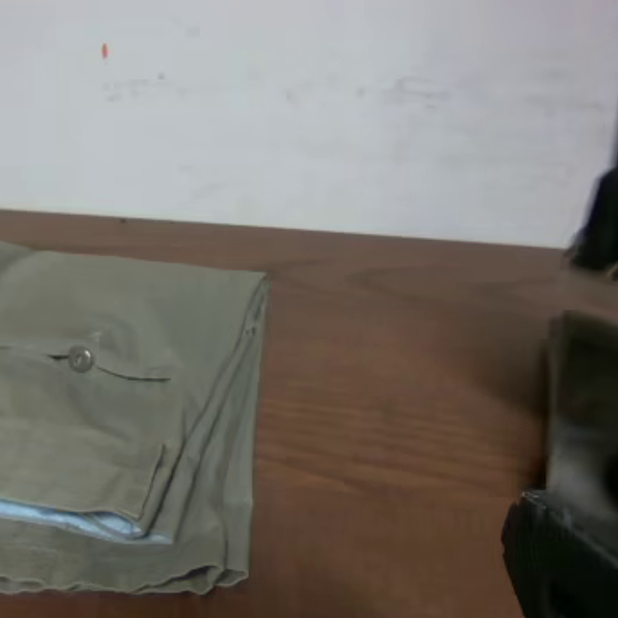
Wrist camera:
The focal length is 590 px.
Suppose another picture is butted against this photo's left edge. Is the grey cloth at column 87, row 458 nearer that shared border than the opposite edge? yes
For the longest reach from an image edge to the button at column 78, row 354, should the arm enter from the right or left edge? right
